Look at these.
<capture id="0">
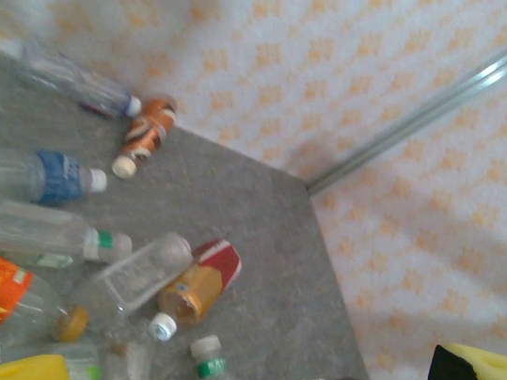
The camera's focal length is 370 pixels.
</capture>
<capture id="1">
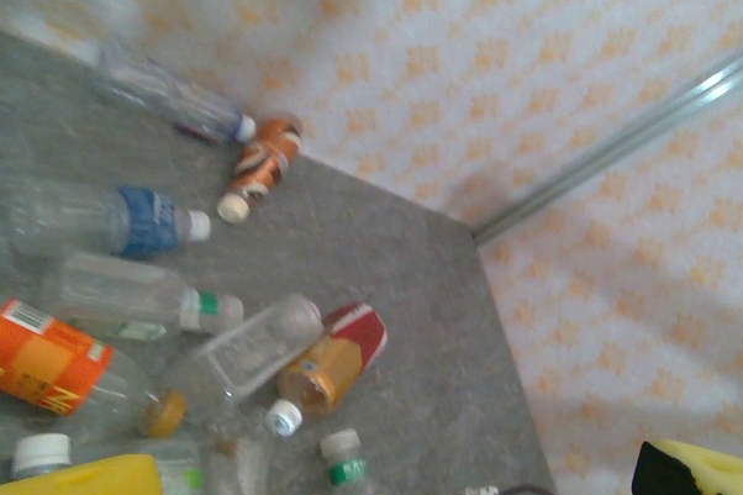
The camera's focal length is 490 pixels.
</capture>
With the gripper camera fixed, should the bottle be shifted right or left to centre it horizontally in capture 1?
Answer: right
